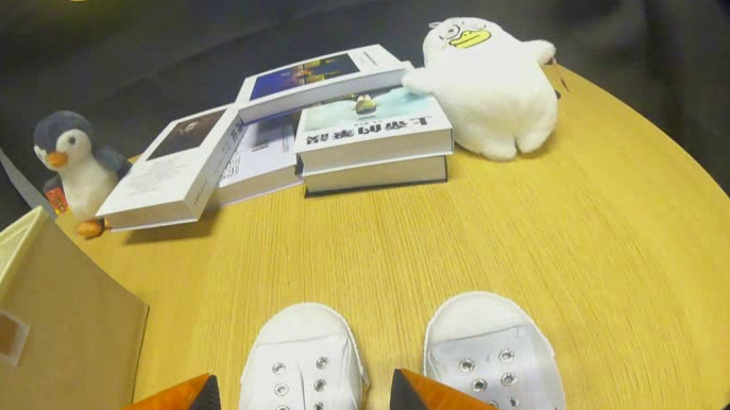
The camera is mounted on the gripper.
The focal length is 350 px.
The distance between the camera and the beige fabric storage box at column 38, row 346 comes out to 6 inches.
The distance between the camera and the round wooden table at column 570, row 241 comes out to 11 inches.
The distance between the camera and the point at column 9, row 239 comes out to 8 inches.
